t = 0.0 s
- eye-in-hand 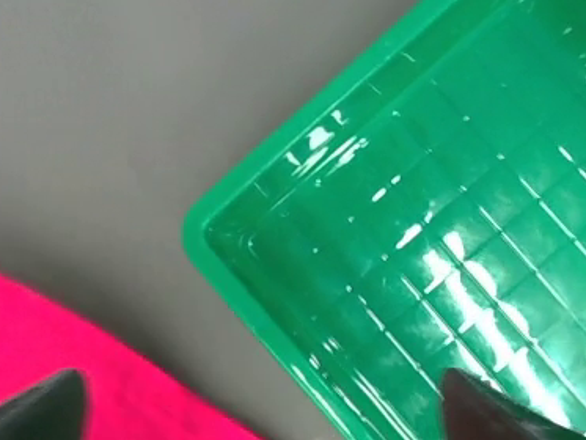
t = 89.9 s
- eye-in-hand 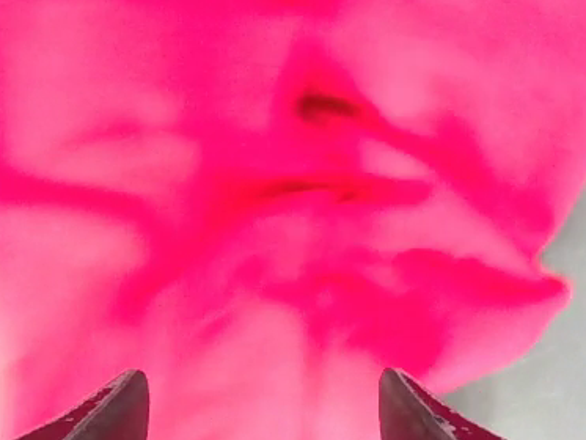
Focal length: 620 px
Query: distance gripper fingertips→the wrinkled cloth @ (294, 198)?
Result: 72 mm
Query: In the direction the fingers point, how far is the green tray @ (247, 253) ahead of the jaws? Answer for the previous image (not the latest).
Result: 155 mm
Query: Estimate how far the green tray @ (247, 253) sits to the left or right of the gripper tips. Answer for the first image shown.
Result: left: 12 mm
